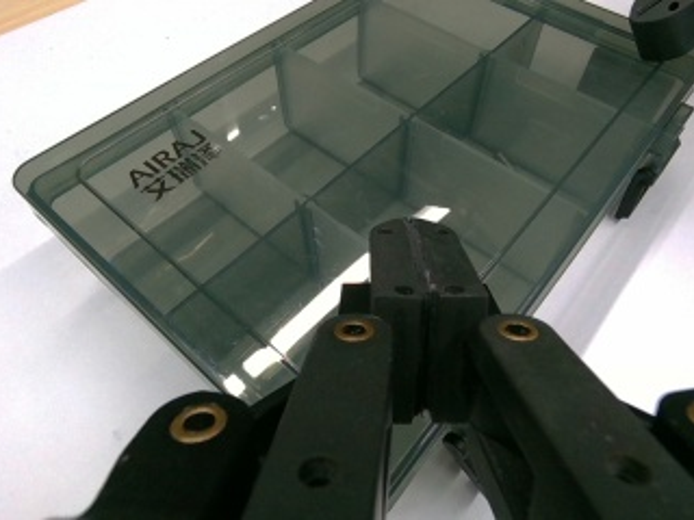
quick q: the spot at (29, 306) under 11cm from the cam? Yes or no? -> No
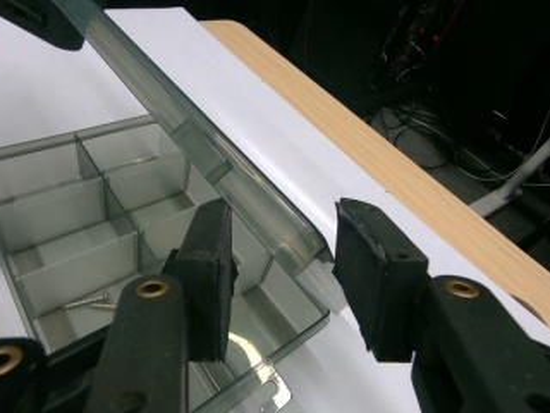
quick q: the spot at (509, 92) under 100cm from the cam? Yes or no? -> No
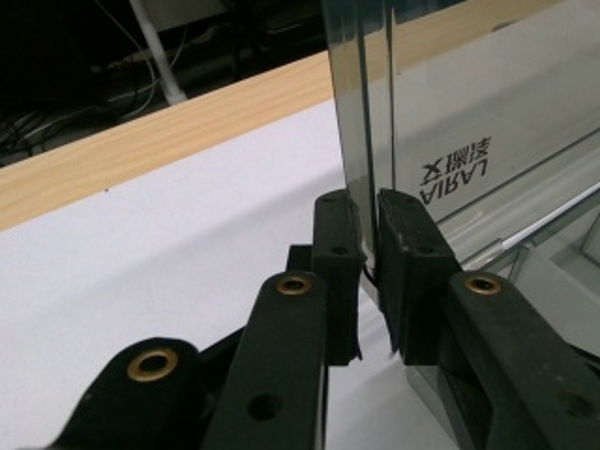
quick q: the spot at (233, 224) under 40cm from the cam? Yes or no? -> Yes
